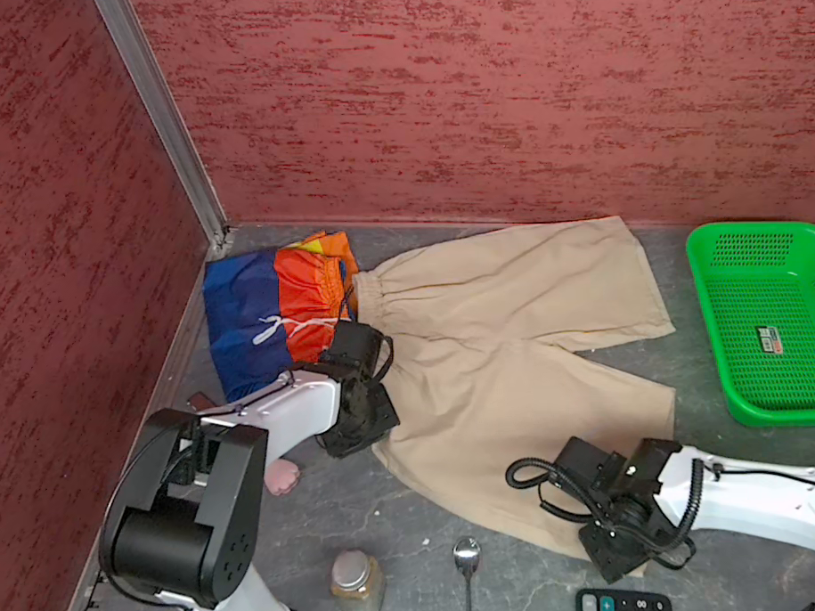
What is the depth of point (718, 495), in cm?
56.0
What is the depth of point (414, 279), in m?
1.134
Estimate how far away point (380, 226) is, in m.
1.257
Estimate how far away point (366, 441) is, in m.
0.865
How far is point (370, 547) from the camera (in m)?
0.859
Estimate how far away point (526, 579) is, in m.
0.833
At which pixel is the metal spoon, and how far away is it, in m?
(468, 551), 0.847 m
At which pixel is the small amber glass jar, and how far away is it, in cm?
(356, 579), 72.3 cm
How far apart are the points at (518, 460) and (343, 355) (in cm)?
24.5
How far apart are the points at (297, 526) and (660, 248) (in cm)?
77.9
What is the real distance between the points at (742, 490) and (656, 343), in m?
0.544
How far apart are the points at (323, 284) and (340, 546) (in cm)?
42.4
